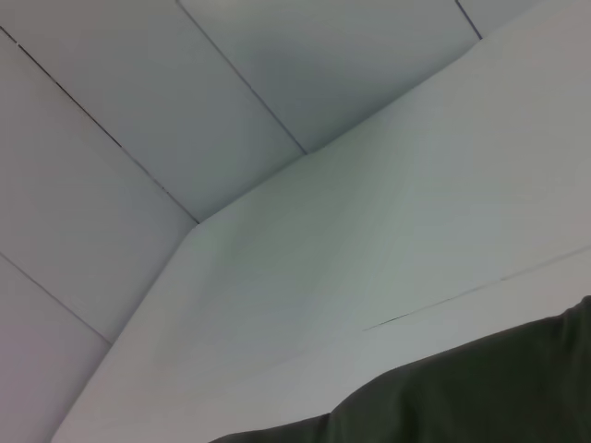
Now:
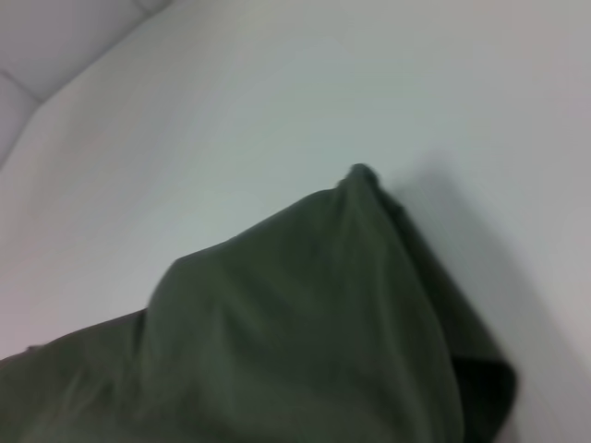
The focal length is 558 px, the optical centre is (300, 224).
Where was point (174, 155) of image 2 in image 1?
[329, 297]
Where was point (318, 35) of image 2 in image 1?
[485, 192]
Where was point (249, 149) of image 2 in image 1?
[413, 305]
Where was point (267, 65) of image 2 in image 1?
[428, 216]
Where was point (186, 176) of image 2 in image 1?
[343, 323]
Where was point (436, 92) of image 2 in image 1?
out of view
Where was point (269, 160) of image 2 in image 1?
[437, 321]
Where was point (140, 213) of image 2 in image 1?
[293, 355]
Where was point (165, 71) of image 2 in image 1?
[317, 208]
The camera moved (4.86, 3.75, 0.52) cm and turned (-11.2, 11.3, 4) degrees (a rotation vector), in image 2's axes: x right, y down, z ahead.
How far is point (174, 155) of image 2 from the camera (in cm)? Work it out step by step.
Same point in image 1: (329, 297)
Lens distortion: small
Without the rotation = (329, 297) rotated by (11.2, -11.3, -4) degrees = (219, 189)
Parallax in x = 219 - 174 = 45 px
Pixels from centre = 219 - 300 = -81 px
Depth = (focal length * move right - pixels from centre * move ahead) / parallax = (558 * 4.86 - (-81) * 0.52) / 45 = (2711.88 - (-42.12)) / 45 = 2754 / 45 = 61.2 cm
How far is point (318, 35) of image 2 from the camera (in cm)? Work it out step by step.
Same point in image 1: (485, 192)
Lens distortion: small
Without the rotation = (485, 192) rotated by (11.2, -11.3, -4) degrees = (366, 74)
Parallax in x = 366 - 318 = 48 px
Pixels from centre = 366 - 300 = 66 px
Depth = (focal length * move right - pixels from centre * move ahead) / parallax = (558 * 4.86 - 66 * 0.52) / 48 = (2711.88 - 34.32) / 48 = 2677.56 / 48 = 55.8 cm
